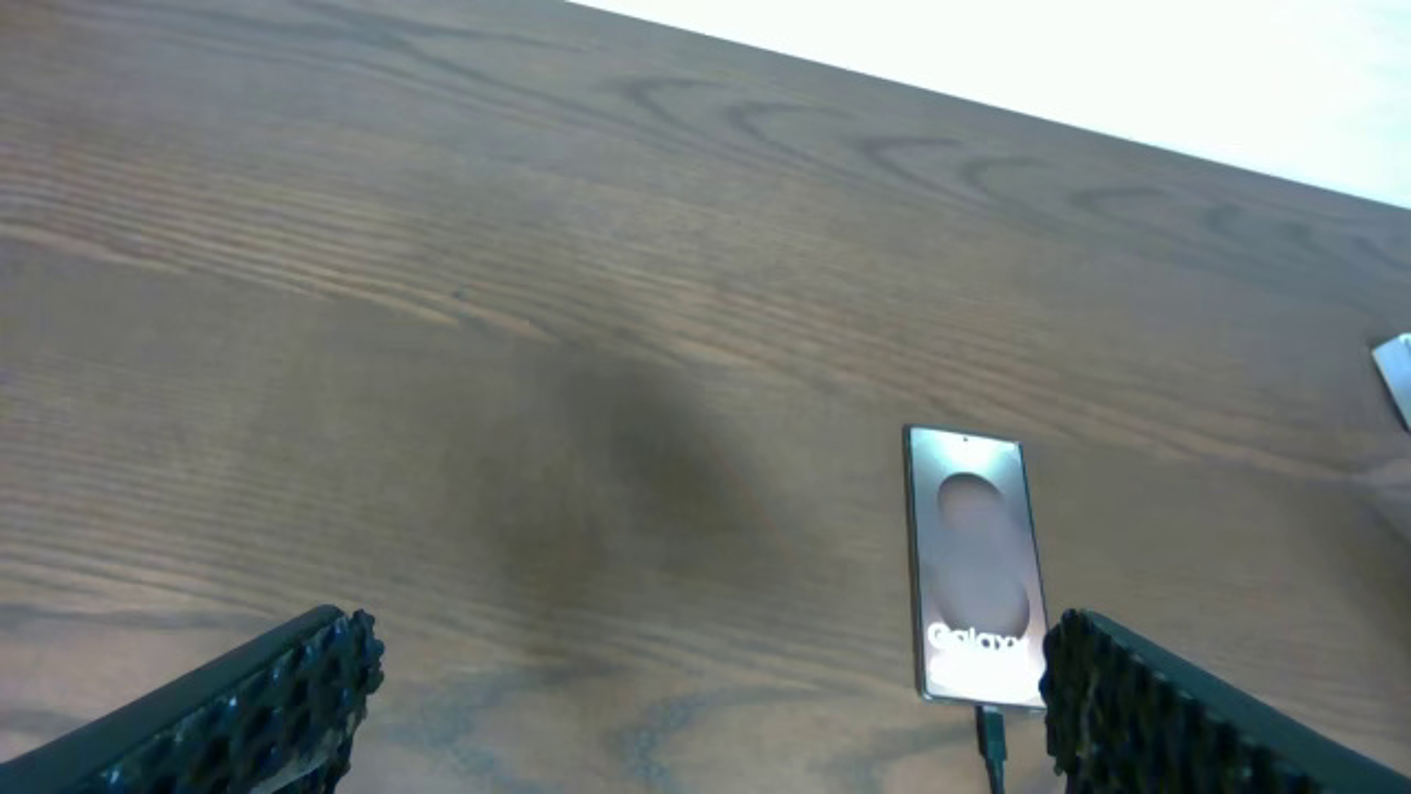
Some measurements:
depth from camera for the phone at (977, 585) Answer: 403 millimeters.
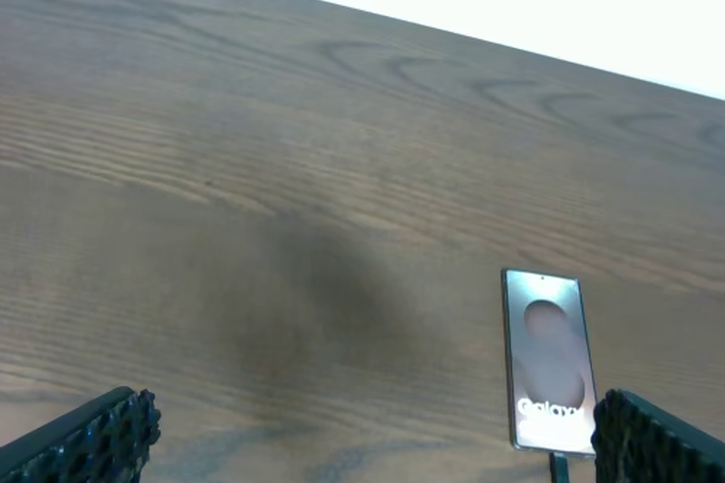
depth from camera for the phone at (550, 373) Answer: 403 millimeters.
